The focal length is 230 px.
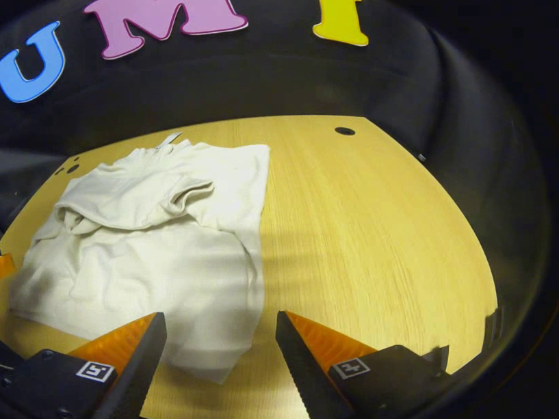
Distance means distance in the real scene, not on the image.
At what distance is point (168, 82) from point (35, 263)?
0.579 meters

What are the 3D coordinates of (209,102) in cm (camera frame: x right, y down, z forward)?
(-17.4, -34.8, 53.4)

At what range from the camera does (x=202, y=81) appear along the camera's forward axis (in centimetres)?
46.4

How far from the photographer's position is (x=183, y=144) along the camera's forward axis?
0.489 meters

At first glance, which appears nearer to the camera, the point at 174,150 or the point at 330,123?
the point at 174,150

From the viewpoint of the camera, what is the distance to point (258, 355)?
166 millimetres

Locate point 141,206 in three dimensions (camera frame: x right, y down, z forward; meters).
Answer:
(-0.207, -0.009, 0.287)

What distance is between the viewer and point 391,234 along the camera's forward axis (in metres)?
0.287

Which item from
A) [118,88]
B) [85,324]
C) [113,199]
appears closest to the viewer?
[85,324]

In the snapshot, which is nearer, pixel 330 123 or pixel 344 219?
pixel 344 219

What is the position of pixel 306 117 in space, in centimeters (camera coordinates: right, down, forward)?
(9.8, -31.4, 62.0)

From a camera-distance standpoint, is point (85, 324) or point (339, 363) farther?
point (85, 324)

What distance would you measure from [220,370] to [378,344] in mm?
164

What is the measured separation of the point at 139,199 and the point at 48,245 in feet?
0.736

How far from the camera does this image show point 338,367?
6.8 cm

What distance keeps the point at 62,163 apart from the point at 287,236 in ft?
3.025

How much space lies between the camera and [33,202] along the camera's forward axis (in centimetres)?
36.0

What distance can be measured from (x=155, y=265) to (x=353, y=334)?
0.246 metres

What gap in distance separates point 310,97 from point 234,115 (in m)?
0.235

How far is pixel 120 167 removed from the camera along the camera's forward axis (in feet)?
1.389

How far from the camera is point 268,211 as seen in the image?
0.319 m

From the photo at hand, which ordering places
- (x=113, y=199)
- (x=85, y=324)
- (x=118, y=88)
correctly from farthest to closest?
(x=118, y=88), (x=113, y=199), (x=85, y=324)

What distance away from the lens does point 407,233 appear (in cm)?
28.9
